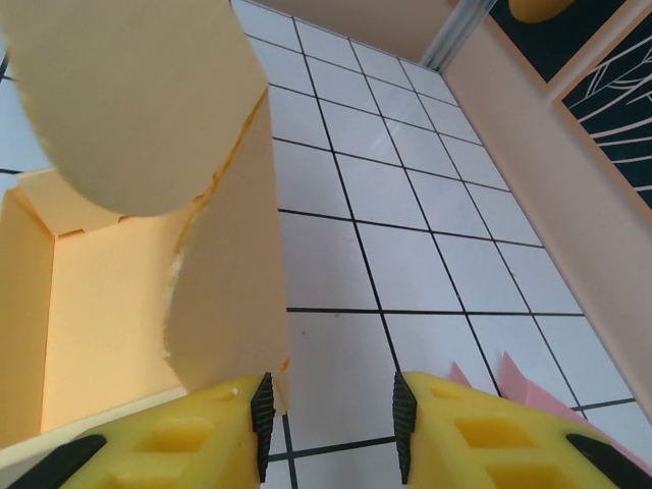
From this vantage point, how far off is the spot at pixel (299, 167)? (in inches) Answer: 16.1 inches.
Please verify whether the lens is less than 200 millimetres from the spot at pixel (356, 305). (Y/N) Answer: N.
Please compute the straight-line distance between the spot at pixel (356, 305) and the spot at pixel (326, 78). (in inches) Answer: 13.7 inches.
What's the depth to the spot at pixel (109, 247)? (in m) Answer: 0.242 metres.
